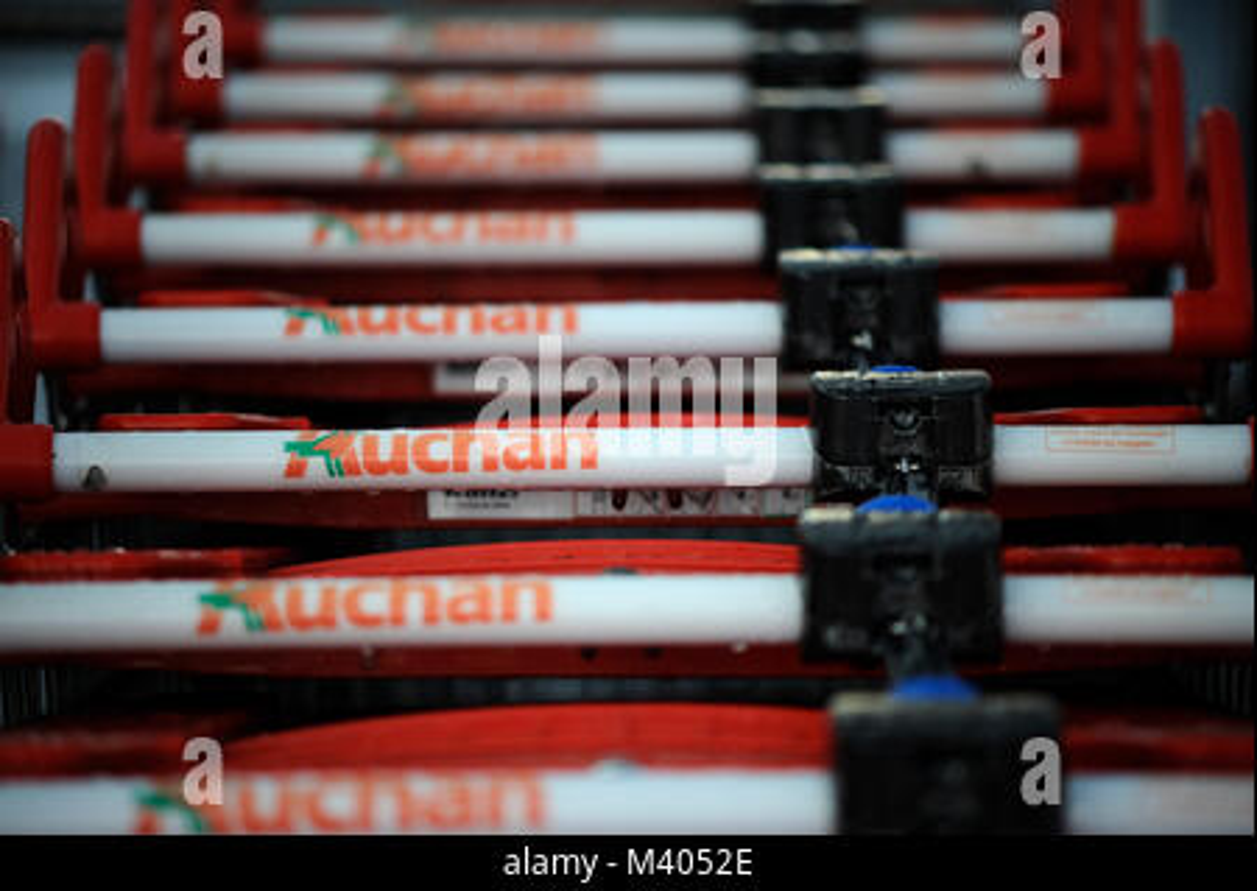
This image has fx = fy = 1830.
viewer distance to the surface at column 523, row 747: 29.6 in
viewer distance to the auchan logo located at column 356, row 805: 28.1 in
viewer distance to the printed warning label located at column 498, row 504: 33.2 in
viewer distance to the surface at column 409, row 624: 29.7 in
